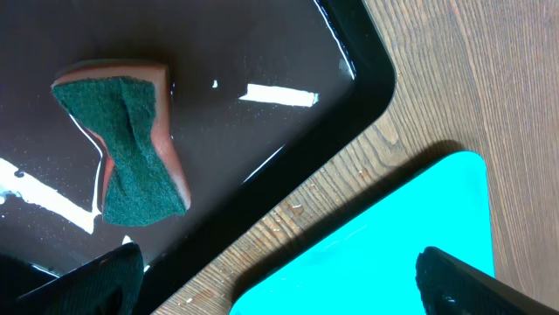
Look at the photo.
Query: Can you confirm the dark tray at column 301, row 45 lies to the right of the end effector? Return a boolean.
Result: True
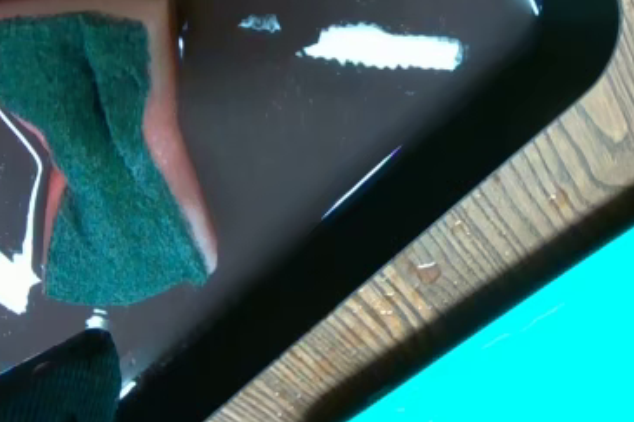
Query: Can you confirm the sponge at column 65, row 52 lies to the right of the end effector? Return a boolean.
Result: False
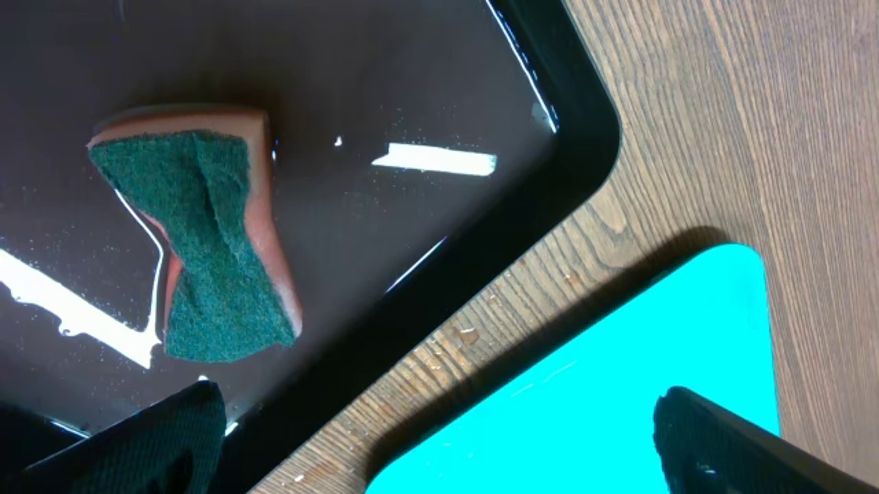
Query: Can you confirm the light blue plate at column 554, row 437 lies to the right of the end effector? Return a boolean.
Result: True
